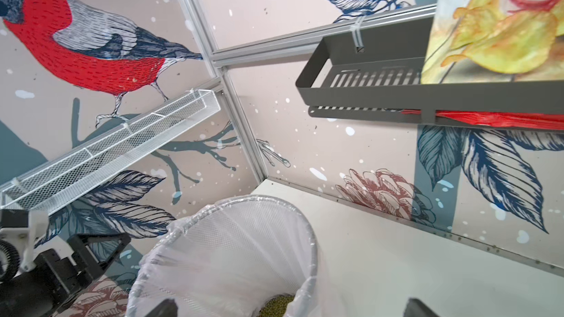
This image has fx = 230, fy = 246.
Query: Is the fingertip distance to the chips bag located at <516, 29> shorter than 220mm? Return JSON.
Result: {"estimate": false}
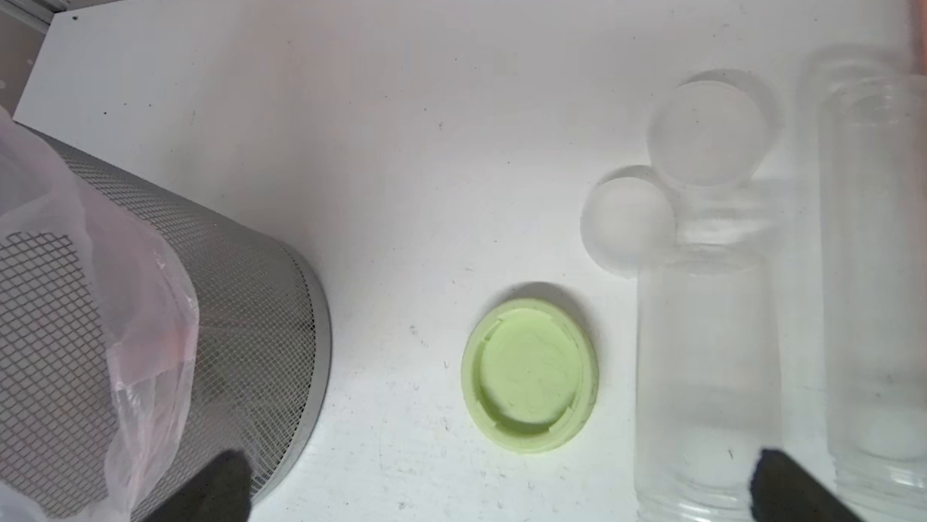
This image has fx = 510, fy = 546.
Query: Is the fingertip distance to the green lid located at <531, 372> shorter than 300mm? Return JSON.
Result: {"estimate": true}
